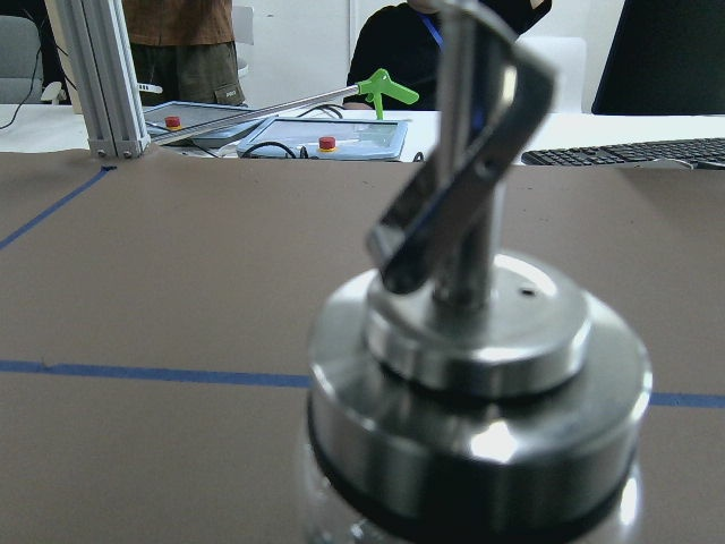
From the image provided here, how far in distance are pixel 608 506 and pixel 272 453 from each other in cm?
21.7

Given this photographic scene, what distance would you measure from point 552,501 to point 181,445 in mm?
243

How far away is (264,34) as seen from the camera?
7.632 ft

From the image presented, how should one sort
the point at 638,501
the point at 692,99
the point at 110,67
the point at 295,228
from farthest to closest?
the point at 692,99 > the point at 110,67 > the point at 295,228 > the point at 638,501

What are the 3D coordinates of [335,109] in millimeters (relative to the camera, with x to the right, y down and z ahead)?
(-66, -377, 1228)

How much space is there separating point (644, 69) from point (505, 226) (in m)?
0.367

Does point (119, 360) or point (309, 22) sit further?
point (309, 22)

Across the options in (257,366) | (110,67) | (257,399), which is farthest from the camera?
(110,67)

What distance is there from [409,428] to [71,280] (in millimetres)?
415

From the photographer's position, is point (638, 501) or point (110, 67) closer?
point (638, 501)

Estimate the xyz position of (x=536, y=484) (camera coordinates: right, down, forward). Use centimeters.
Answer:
(2.1, 2.6, 6.5)

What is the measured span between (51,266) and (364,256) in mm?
256

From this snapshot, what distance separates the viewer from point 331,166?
25.36 inches

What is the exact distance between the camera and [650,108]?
2.353ft

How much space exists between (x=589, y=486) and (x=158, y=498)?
0.228 m

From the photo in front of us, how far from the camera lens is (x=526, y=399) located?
2.74 inches

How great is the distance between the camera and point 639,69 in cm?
68.0

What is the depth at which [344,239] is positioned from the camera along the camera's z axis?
471 millimetres

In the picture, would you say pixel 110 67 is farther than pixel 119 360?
Yes

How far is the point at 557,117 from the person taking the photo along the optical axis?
1222 millimetres

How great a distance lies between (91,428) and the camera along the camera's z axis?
278mm

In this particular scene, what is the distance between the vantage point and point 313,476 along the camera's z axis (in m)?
0.099

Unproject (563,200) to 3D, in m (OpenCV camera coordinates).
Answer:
(0.210, -0.074, 0.552)
